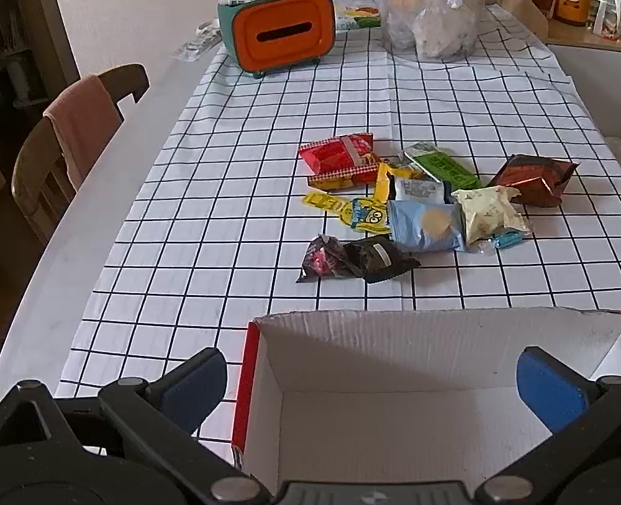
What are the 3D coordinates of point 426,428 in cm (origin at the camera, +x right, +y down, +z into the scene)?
(9.0, 14.3, 34.9)

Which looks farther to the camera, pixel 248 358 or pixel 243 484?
pixel 248 358

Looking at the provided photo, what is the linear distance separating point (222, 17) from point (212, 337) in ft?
1.939

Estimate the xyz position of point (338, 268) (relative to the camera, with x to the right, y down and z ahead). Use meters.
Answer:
(0.027, 0.015, 0.457)

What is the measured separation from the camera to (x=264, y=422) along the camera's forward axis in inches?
12.35

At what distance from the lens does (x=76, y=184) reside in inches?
33.87

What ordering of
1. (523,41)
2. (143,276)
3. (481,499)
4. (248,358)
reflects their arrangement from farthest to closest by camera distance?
(523,41)
(143,276)
(248,358)
(481,499)

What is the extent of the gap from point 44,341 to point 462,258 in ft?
1.541

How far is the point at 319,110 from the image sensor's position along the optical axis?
69.7 centimetres

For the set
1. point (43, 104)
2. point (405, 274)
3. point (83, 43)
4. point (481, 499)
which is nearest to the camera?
point (481, 499)

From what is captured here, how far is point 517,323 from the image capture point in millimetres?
304

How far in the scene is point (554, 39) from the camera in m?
0.797

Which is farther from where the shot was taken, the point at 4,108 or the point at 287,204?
the point at 4,108

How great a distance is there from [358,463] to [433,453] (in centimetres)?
5.9

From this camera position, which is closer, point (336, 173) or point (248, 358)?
point (248, 358)

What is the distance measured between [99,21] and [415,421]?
52.18 inches

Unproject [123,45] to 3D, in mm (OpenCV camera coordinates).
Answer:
(-563, -593, 1189)

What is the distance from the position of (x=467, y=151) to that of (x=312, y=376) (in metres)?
0.390

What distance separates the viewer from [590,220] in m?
0.481

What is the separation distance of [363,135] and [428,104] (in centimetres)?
15.8

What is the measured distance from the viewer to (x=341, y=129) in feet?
2.151

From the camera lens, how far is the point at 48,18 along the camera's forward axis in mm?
2176

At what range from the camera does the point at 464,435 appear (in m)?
0.340
